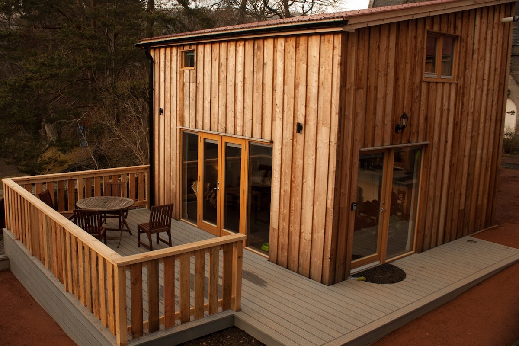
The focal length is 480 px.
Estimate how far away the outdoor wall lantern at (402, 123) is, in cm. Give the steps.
Edges: (406, 113), (396, 133)
Physical span ~ 32.4 cm
Span in the image = sqrt((406 - 396)**2 + (133 - 113)**2) = 22 px
Distance from the camera = focal length * physical span / span in the image = 480 * 32.4 / 22 = 706.9 cm
